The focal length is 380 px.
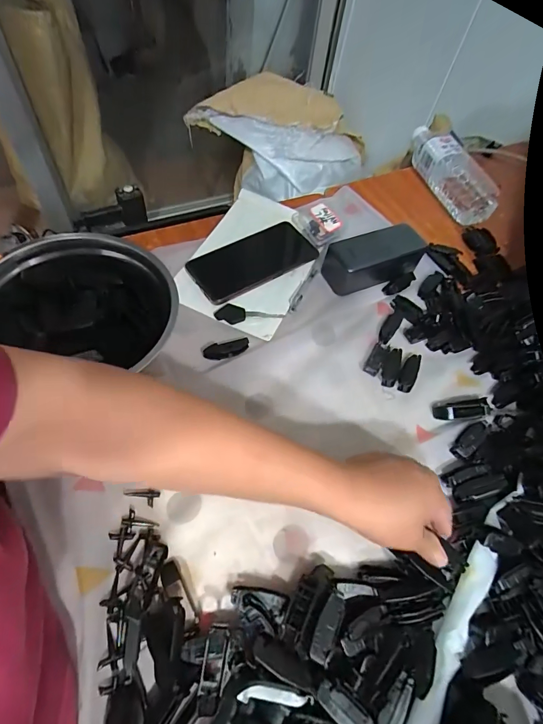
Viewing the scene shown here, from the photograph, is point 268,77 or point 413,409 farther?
point 268,77

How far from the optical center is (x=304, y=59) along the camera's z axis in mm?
1026

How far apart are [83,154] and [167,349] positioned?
108.6cm

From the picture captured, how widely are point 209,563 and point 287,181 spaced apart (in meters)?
0.989

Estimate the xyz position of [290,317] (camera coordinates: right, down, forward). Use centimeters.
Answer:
(2.3, -5.4, 46.5)

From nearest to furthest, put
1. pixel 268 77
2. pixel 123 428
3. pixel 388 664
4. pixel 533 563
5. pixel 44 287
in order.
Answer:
pixel 123 428
pixel 388 664
pixel 533 563
pixel 44 287
pixel 268 77

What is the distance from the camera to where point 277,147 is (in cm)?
102.7

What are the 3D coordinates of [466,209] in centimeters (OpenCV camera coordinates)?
(29.0, -22.7, 56.3)

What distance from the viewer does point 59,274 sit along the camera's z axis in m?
0.423

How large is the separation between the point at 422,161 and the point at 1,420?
0.670 m

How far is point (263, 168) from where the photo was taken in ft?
3.400

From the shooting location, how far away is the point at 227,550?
13.18 inches

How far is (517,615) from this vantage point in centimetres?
31.2

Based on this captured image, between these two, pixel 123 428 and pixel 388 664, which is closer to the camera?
pixel 123 428

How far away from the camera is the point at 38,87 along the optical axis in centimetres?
97.8

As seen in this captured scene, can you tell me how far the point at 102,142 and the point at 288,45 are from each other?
62.6 centimetres

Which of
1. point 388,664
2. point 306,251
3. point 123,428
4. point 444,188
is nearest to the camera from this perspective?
point 123,428

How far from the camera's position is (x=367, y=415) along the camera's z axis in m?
0.413

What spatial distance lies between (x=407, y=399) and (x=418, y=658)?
235 mm

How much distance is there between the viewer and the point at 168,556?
0.325 meters

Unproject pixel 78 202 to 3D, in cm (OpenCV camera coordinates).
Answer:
(-62.4, -51.7, 123.0)

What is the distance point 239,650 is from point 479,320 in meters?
0.433

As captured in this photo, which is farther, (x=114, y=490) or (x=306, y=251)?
(x=306, y=251)
